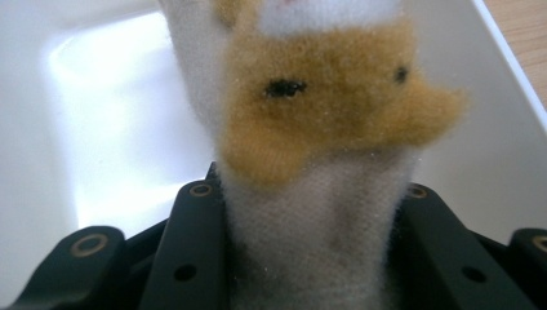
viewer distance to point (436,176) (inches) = 6.8
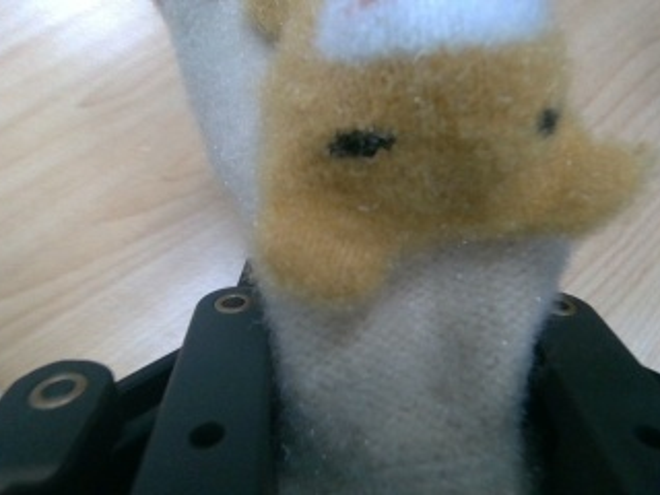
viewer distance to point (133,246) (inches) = 7.5
